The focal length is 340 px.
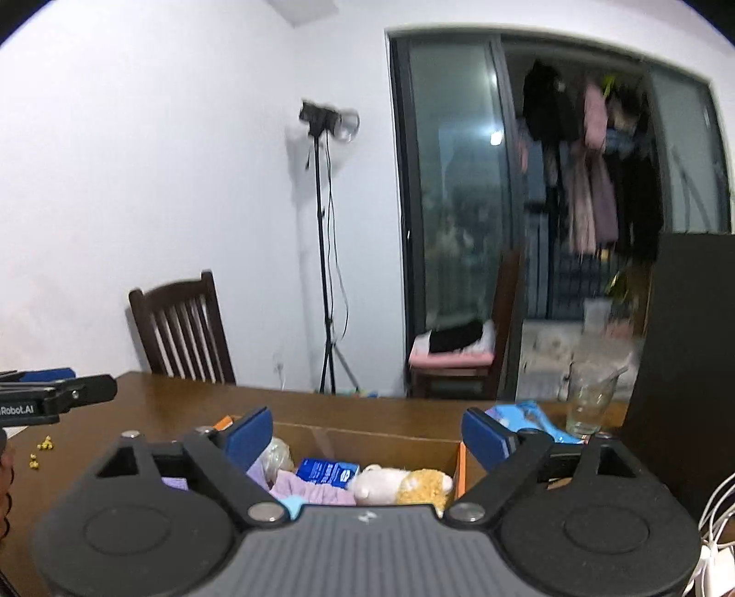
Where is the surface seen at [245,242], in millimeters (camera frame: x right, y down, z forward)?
(-538, -396, 1406)

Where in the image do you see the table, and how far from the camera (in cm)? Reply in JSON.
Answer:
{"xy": [345, 407], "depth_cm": 60.8}

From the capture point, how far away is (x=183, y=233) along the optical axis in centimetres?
102.8

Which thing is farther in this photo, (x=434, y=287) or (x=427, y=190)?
(x=434, y=287)

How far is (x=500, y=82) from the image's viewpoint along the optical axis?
4.599ft

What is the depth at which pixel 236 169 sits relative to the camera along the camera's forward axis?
4.168 ft

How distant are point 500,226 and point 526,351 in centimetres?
127.1

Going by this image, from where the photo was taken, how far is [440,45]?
56.21 inches

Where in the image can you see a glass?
[588,404]

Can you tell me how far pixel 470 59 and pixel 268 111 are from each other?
1.174 metres

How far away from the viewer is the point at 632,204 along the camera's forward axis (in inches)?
84.49

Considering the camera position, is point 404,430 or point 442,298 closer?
point 404,430

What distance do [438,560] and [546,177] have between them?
122.25 inches

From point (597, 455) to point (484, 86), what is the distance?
207.8cm

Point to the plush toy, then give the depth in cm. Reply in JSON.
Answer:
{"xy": [404, 487], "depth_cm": 32.6}

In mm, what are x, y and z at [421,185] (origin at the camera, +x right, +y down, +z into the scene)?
(295, -809, 1743)

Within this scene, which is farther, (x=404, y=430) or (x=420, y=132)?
(x=420, y=132)

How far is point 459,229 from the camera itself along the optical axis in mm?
1799

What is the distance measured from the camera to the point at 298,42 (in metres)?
1.498

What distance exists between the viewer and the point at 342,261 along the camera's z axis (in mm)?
1810
